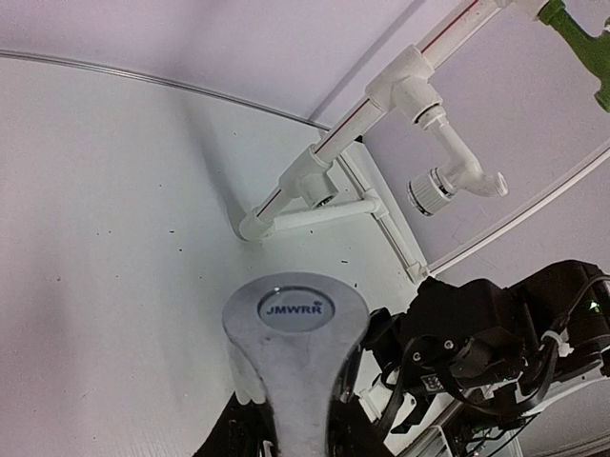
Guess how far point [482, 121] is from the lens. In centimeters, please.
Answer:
approximately 69.4 centimeters
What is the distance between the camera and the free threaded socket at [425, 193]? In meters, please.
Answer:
approximately 0.268 meters
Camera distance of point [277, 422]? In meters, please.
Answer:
approximately 0.063 meters
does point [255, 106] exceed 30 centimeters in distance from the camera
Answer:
yes
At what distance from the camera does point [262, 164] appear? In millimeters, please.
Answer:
approximately 570 millimeters
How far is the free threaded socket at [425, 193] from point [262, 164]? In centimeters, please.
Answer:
approximately 35.7 centimeters
